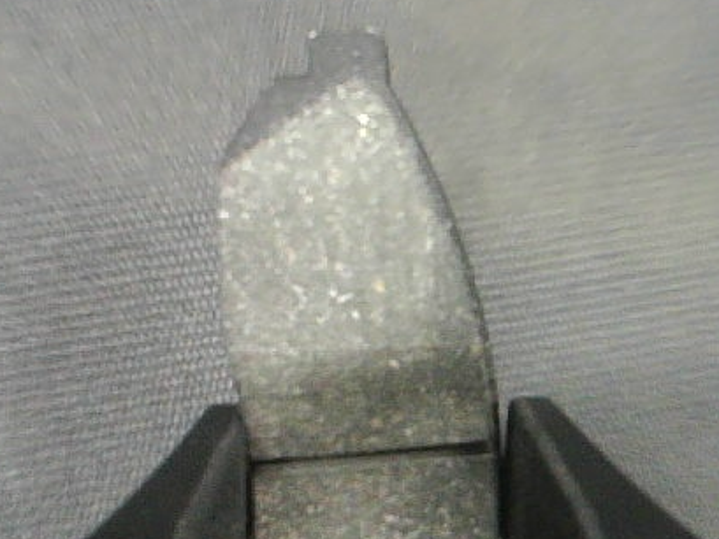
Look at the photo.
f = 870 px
I wonder if the spot at (259, 495) is further away from the camera than the spot at (71, 420). Yes or no? -> No.
Which has the lower depth value, the spot at (399, 79) or the spot at (285, 285)? Use a full sentence. -> In the comparison between the spot at (399, 79) and the spot at (285, 285), the closer to the camera is the spot at (285, 285).
At what distance from the camera does the spot at (501, 93) appear, in m? Use a full sentence. -> The range from the camera to the spot at (501, 93) is 0.191 metres.
Can you tell how far the spot at (111, 125) is from the camera, in m? Use a full sentence. -> The distance between the lens and the spot at (111, 125) is 0.185 metres.
Distance between the spot at (111, 125) and the spot at (399, 79) please
Give it in m. Use a full sentence. -> The vector from the spot at (111, 125) to the spot at (399, 79) has a length of 0.063 metres.
What's the camera's distance to the spot at (99, 308), in m? Use a full sentence. -> The picture puts the spot at (99, 308) at a depth of 0.185 metres.
